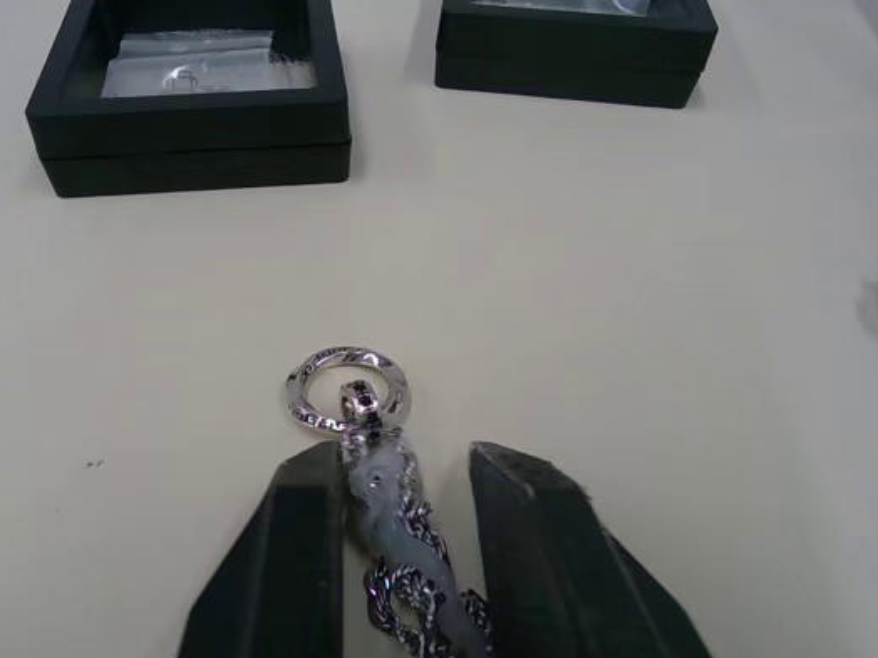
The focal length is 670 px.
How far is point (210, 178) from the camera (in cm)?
15.1
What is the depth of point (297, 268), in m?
0.14
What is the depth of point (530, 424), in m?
0.11
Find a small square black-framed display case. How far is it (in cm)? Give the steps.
Position in the image: (213, 141)
Edge pixels: (30, 101), (344, 83)
Apparent span = √((344 - 30)² + (101 - 83)²) = 315 px
True span ≈ 6.8 cm
Distance = focal length · true span / apparent span = 670 · 6.8 / 315 = 14.5 cm
